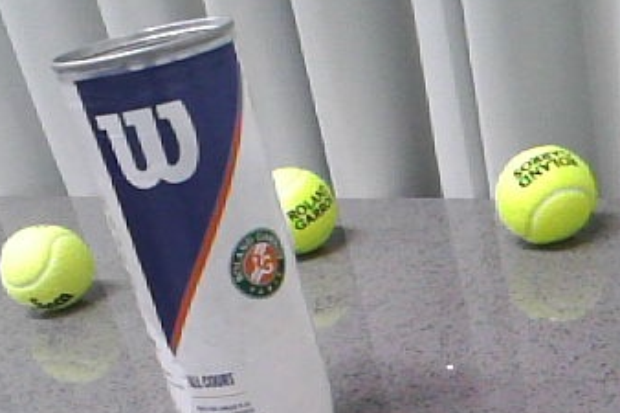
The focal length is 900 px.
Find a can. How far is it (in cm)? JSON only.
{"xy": [156, 94], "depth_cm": 32.3}
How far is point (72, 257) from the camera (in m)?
0.68
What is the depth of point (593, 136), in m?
0.70
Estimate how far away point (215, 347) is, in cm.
37.8
